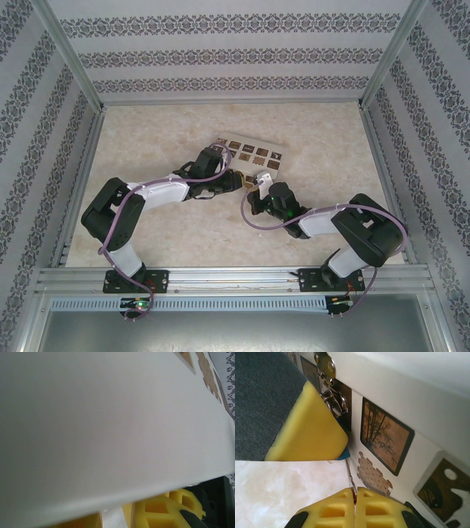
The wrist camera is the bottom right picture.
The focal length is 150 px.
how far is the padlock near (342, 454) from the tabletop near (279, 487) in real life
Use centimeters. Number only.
12.3
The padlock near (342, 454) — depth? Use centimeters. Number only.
8.9
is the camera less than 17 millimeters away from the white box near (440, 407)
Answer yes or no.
No
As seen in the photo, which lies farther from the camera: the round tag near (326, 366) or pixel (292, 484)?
pixel (292, 484)
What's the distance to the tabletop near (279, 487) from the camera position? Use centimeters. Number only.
17.0
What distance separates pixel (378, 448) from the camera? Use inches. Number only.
2.8
